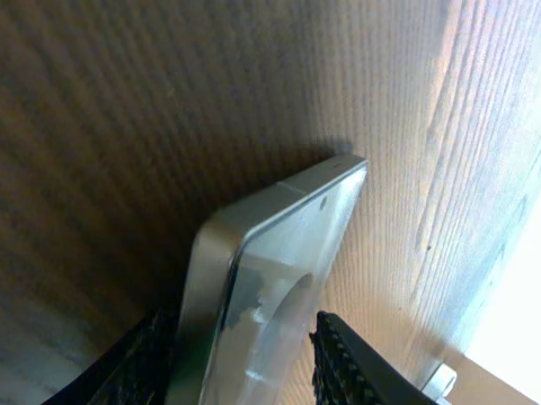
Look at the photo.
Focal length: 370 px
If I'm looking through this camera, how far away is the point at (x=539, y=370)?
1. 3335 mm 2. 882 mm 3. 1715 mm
2.
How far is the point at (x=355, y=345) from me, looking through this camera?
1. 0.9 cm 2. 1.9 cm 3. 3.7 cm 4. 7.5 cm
4.
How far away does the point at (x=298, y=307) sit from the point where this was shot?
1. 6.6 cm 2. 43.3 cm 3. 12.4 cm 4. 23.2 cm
3.
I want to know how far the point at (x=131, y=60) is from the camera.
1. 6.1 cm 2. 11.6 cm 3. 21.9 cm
1.
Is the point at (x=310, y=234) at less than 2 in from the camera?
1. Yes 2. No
2.
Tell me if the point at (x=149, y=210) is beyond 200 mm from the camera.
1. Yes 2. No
2.
